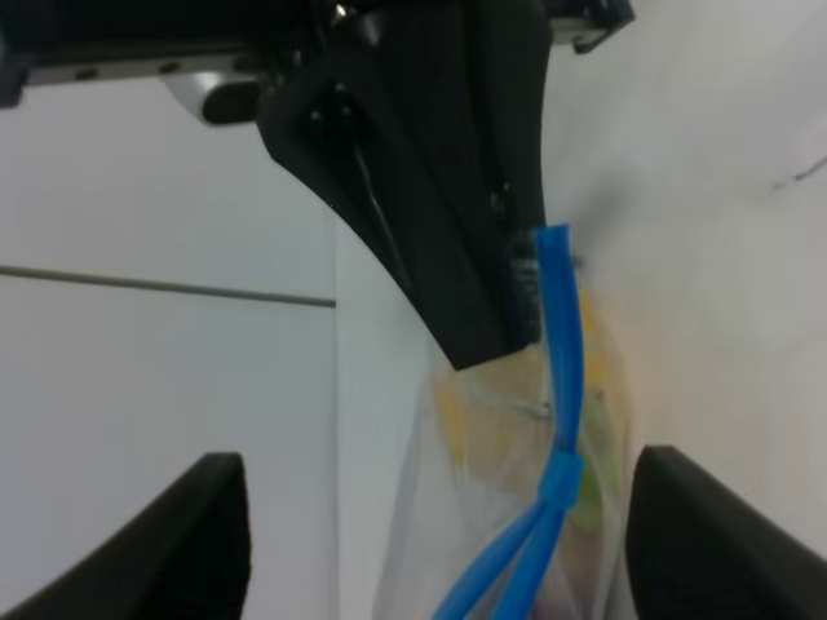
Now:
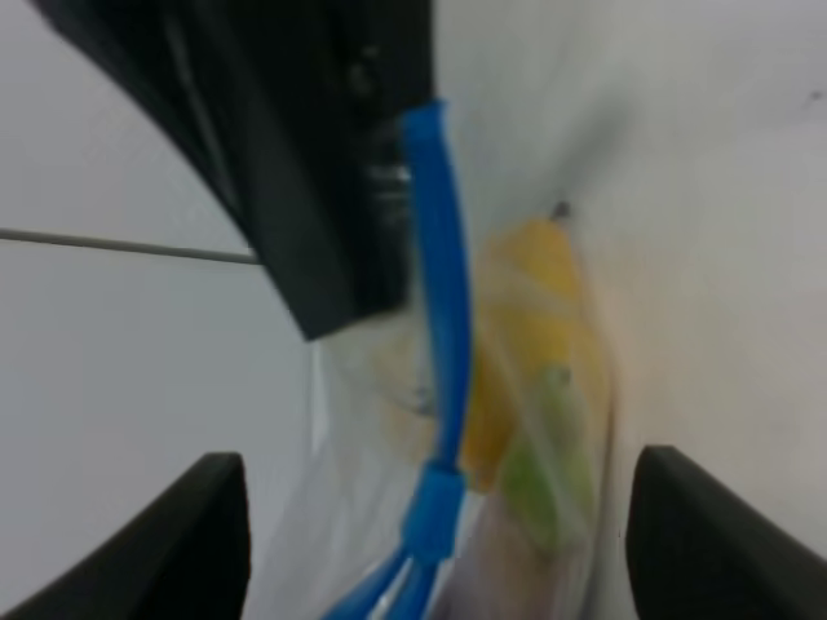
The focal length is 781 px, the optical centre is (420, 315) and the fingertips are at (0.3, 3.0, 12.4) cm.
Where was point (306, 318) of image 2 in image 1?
[456, 357]
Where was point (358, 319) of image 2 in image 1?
[500, 358]
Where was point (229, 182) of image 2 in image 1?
[400, 267]
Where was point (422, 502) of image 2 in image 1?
[555, 472]
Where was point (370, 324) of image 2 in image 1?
[506, 362]
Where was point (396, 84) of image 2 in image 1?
[524, 208]
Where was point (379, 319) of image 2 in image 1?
[513, 358]
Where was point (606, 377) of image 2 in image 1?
[628, 394]
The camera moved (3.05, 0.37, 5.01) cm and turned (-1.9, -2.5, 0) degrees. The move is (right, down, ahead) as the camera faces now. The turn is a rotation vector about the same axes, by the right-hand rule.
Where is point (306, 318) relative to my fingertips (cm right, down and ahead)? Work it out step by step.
Same point in image 1: (456, 357)
Lens distortion: small
With the camera's turn undone = (456, 357) rotated by (1.9, 2.5, 0) degrees = (490, 331)
Disparity in x = 490 - 306 = 184 px
Pixels from centre = 490 - 420 = 70 px
Depth = (focal length × move right - pixels from centre × move ahead) / disparity = (781 × 3.05 - 70 × 5.01) / 184 = (2382.05 - 350.7) / 184 = 2031.35 / 184 = 11.0 cm
Right of the camera = (x - centre x) × depth / focal length = (306 - 420) × 11.0 / 781 = -1.6 cm
Down from the camera = (y - centre y) × depth / focal length = (318 - 315) × 11.0 / 781 = 0.0 cm
Offset = (right, down, depth) - fingertips = (-1.6, 0.0, 11.0) - (0.3, 3.0, 12.4) = (-1.9, -3.0, -1.4) cm
Between the fingers? no
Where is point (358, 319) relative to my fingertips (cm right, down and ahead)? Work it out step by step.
Same point in image 1: (500, 358)
Lens distortion: small
With the camera's turn undone = (500, 358) rotated by (1.9, 2.5, 0) degrees = (534, 332)
Disparity in x = 534 - 358 = 176 px
Pixels from centre = 534 - 420 = 114 px
Depth = (focal length × move right - pixels from centre × move ahead) / disparity = (781 × 3.05 - 114 × 5.01) / 176 = (2382.05 - 571.14) / 176 = 1810.91 / 176 = 10.3 cm
Right of the camera = (x - centre x) × depth / focal length = (358 - 420) × 10.3 / 781 = -0.8 cm
Down from the camera = (y - centre y) × depth / focal length = (319 - 315) × 10.3 / 781 = 0.1 cm
Offset = (right, down, depth) - fingertips = (-0.8, 0.1, 10.3) - (0.3, 3.0, 12.4) = (-1.1, -2.9, -2.1) cm
Between the fingers? no
